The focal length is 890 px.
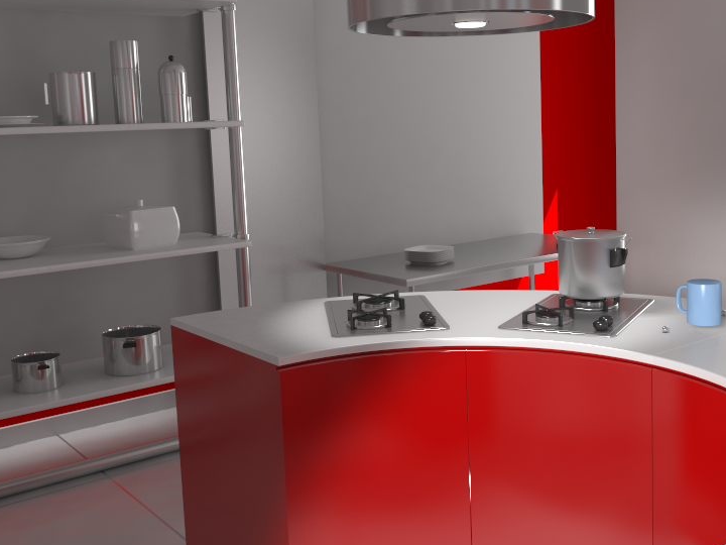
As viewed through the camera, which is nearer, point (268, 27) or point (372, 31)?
point (372, 31)

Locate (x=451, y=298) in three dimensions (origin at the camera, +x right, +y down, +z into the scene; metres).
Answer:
(0.26, 0.08, 2.65)

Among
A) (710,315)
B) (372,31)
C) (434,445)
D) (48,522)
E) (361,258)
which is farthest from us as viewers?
(361,258)

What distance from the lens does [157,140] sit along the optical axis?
416 cm

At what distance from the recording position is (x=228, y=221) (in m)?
4.34

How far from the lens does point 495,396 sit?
2171 mm

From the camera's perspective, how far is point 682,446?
6.18 ft

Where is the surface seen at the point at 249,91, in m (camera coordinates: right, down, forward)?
(-0.55, -0.87, 4.32)

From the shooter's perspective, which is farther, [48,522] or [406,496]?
[48,522]

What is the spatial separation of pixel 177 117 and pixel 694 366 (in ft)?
8.13

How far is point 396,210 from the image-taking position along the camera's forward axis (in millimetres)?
4996

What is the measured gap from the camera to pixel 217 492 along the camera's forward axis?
245 centimetres

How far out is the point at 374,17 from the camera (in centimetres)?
212

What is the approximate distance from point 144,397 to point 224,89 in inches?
62.2

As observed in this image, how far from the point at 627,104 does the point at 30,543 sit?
4.86m

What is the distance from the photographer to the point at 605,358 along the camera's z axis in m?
2.02

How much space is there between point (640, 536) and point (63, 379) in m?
2.53

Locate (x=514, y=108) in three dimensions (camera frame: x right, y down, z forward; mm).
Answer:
(936, -1011, 5430)

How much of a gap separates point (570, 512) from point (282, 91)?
9.38 ft

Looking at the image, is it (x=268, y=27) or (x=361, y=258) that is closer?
(x=268, y=27)

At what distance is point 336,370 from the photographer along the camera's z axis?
215cm

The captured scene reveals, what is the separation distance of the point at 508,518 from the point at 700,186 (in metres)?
4.35

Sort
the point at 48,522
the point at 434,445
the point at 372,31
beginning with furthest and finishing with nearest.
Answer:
the point at 48,522 → the point at 372,31 → the point at 434,445
